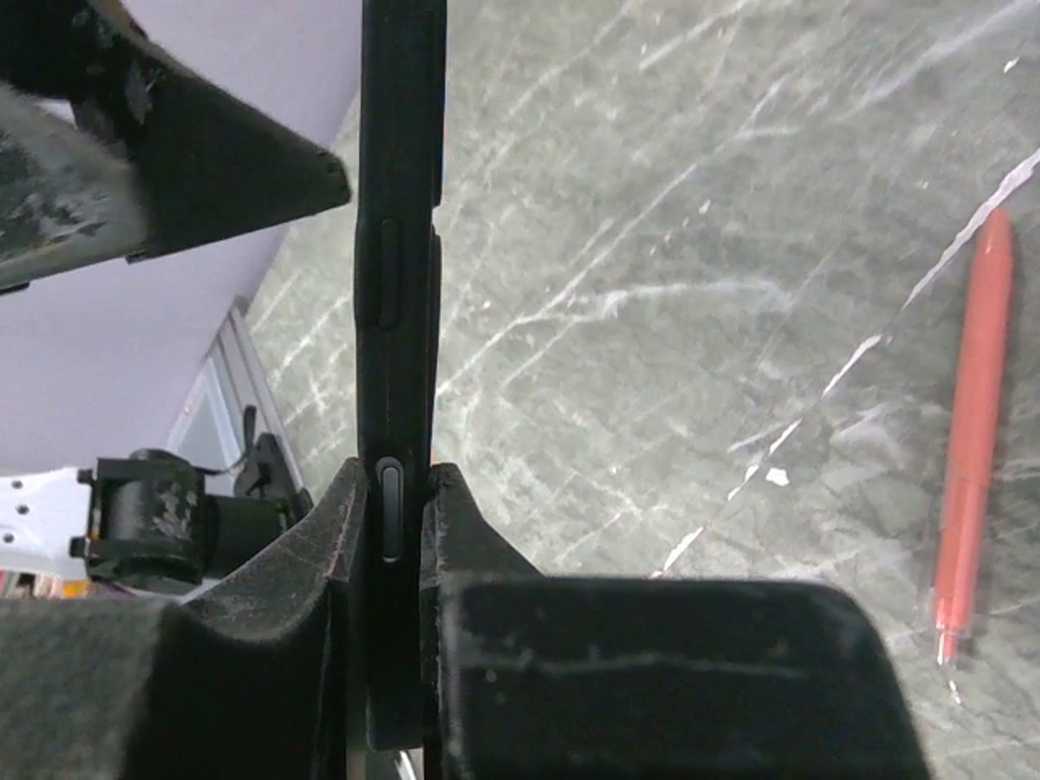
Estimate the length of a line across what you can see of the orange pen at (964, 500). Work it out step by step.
Real size ≈ 14.7 cm
Edge pixels: (945, 664), (1000, 207)
Size in pixels = sqrt((1000 - 945)^2 + (664 - 207)^2) = 460 px
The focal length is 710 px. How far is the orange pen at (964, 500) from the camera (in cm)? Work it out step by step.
Depth = focal length * real size / size in pixels = 710 * 14.7 / 460 = 22.7 cm
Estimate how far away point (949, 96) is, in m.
0.252
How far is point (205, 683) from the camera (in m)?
0.045
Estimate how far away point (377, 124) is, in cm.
11.2
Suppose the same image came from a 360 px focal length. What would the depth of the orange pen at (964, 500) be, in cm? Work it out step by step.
Depth = focal length * real size / size in pixels = 360 * 14.7 / 460 = 11.5 cm
